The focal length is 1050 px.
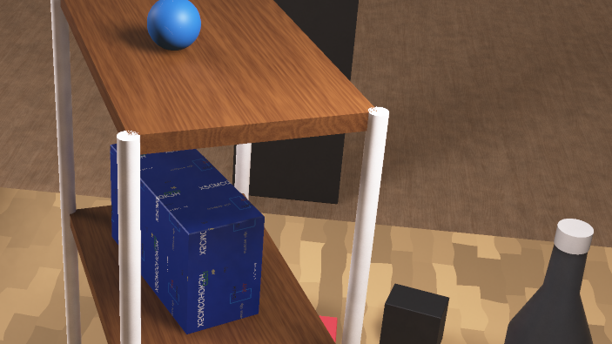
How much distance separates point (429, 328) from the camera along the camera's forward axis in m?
1.18

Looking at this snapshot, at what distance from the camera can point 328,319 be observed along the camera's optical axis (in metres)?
1.19

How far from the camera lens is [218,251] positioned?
0.81m

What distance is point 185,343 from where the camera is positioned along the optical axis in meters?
0.82

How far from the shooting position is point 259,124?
0.68 metres

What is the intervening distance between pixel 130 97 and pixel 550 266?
40.8 centimetres

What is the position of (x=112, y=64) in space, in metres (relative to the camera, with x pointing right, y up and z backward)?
(-0.138, 0.077, -0.749)

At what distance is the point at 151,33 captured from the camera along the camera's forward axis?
0.77 metres

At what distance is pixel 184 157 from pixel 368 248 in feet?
0.69

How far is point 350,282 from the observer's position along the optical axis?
2.545 ft

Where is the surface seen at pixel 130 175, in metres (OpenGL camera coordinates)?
(-0.111, -0.002, -0.660)

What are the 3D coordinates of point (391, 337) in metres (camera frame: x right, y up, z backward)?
(0.098, -0.190, -1.204)

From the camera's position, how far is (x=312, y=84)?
0.74 meters

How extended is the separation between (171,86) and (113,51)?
7.3 cm

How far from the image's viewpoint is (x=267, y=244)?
95.9 centimetres
